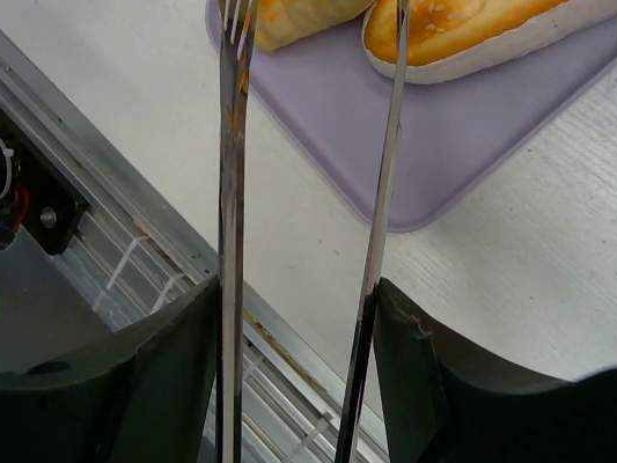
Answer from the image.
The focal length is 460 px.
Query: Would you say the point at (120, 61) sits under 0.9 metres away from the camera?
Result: yep
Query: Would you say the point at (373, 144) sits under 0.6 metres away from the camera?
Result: yep
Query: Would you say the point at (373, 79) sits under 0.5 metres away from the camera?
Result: yep
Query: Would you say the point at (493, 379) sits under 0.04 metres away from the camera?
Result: nope
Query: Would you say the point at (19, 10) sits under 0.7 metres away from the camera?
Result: yep
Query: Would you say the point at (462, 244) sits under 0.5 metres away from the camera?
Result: yep
